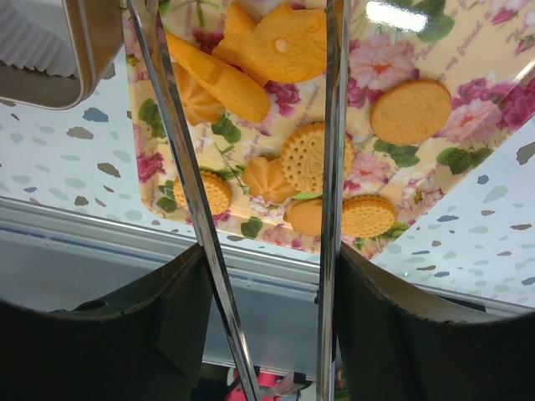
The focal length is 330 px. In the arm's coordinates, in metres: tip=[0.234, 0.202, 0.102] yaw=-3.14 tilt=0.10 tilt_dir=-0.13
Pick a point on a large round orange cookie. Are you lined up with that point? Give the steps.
Large round orange cookie: at (413, 110)
Going straight down, the gripper lands at: (285, 136)
Offset right in the image ≈ 0.071 m
Offset up in the image ≈ 0.021 m
Image right, in the arm's axes = (cos(yaw), sin(yaw)) = (cos(-3.14), sin(-3.14)) = (-1.000, -0.002)
Image up, in the arm's axes = (-sin(yaw), cos(yaw)) = (0.002, -1.000)
Move = offset right × image right + offset up × image up = 0.071 × (-1.000, -0.002) + 0.021 × (0.002, -1.000) = (-0.071, -0.021) m
Target = tip + move = (0.234, 0.202) + (-0.071, -0.021) = (0.163, 0.181) m
Distance to move = √((-0.071)² + (-0.021)²) = 0.074 m
Lined up (within 0.02 m)? 0.074 ≥ 0.02, so no
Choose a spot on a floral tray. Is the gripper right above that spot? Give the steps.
Floral tray: at (472, 45)
Going straight down, the gripper lands at: (285, 136)
Offset right in the image ≈ 0.090 m
Offset up in the image ≈ 0.055 m
Image right, in the arm's axes = (cos(yaw), sin(yaw)) = (cos(-3.14), sin(-3.14)) = (-1.000, -0.002)
Image up, in the arm's axes = (-sin(yaw), cos(yaw)) = (0.002, -1.000)
Move = offset right × image right + offset up × image up = 0.090 × (-1.000, -0.002) + 0.055 × (0.002, -1.000) = (-0.090, -0.055) m
Target = tip + move = (0.234, 0.202) + (-0.090, -0.055) = (0.144, 0.147) m
Distance to move = √((-0.090)² + (-0.055)²) = 0.105 m
Lined up (within 0.02 m)? 0.105 ≥ 0.02, so no
